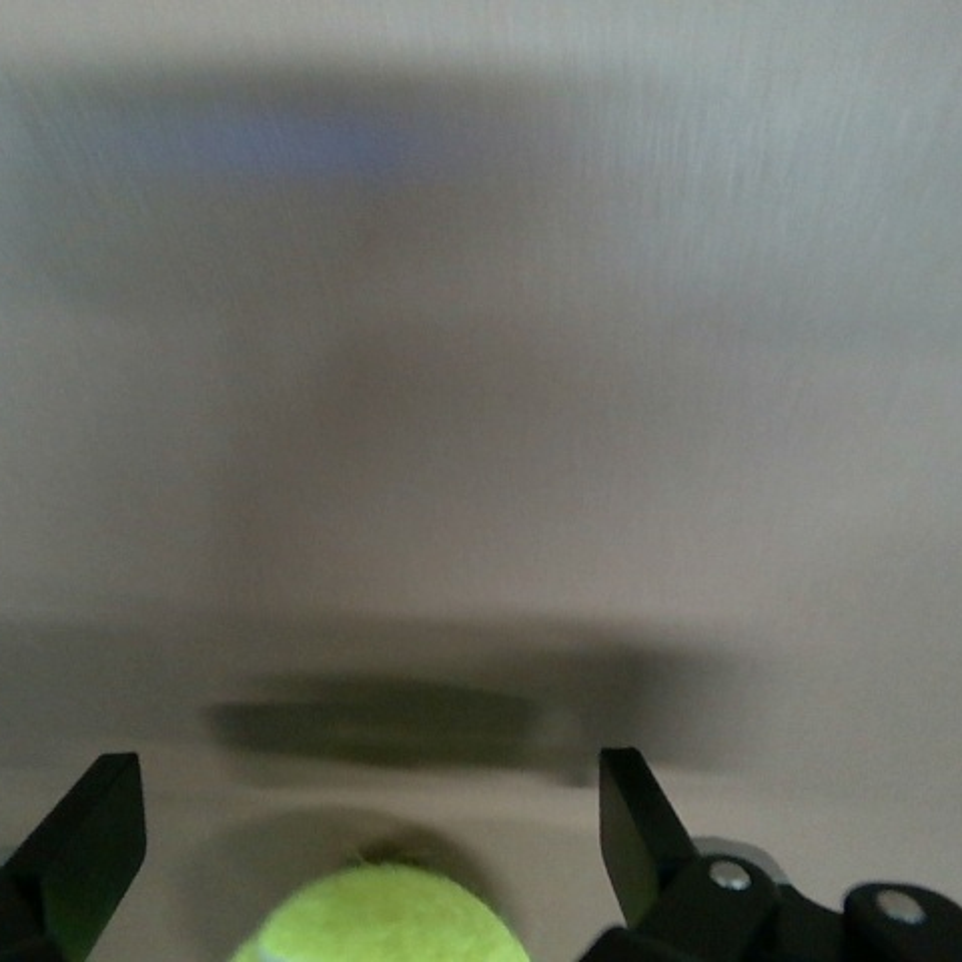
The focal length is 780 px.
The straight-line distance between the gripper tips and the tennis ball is 0.028 m.
